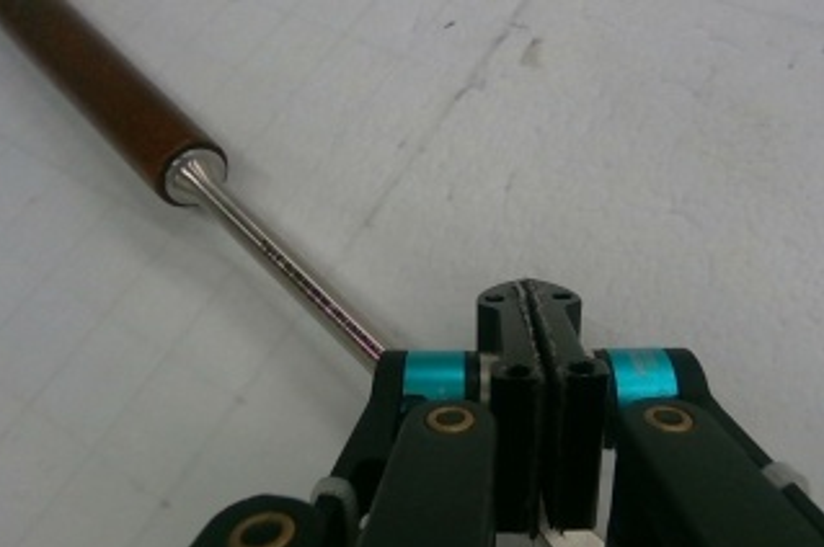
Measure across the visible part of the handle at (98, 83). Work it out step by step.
Physical size ≈ 1.6 cm
Edges: (79, 104), (124, 58)
Size in pixels = √((124 - 79)² + (104 - 58)²) = 64 px
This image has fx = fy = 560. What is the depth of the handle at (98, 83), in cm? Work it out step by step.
Depth = focal length × physical size / size in pixels = 560 × 1.6 / 64 = 14.0 cm
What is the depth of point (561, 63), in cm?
14.5
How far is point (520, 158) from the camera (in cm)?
13.5
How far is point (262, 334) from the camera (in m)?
0.121
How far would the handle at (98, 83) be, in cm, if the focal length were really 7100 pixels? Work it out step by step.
Depth = focal length × physical size / size in pixels = 7100 × 1.6 / 64 = 177.5 cm
